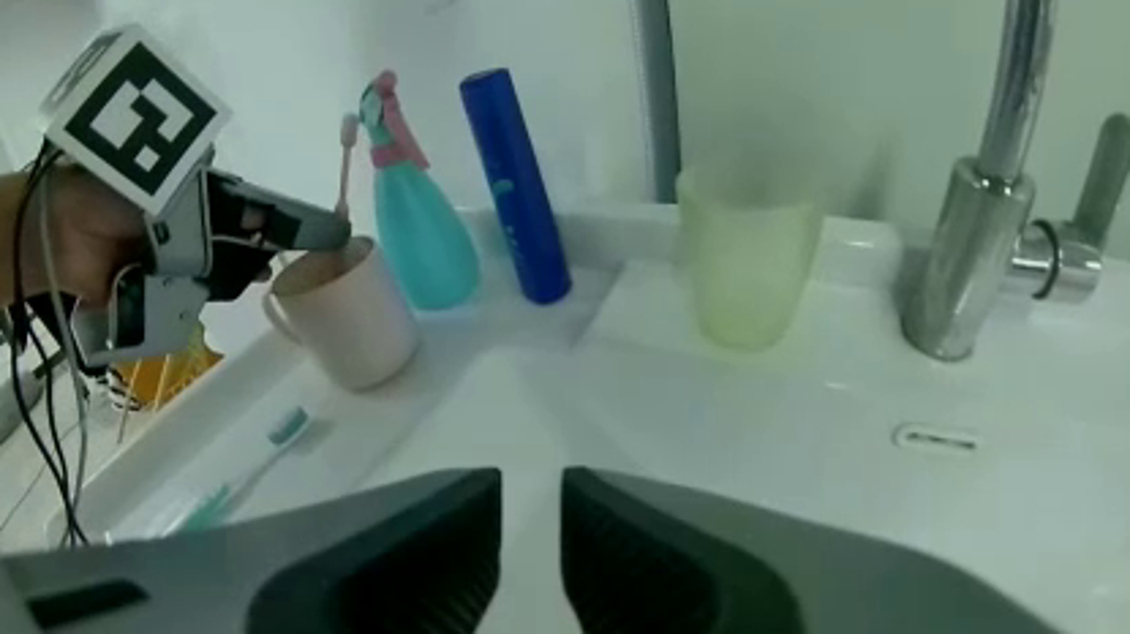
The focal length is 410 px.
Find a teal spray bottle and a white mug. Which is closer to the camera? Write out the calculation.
Teal spray bottle: pixel (426, 243), depth ≈ 34.0 cm
White mug: pixel (336, 306), depth ≈ 25.4 cm
Depths: 25.4 < 34.0
Answer: white mug
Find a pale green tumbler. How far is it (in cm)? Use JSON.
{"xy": [747, 243], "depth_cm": 18.2}
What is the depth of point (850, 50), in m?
0.27
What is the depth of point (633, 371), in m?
0.25
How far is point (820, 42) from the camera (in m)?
0.29
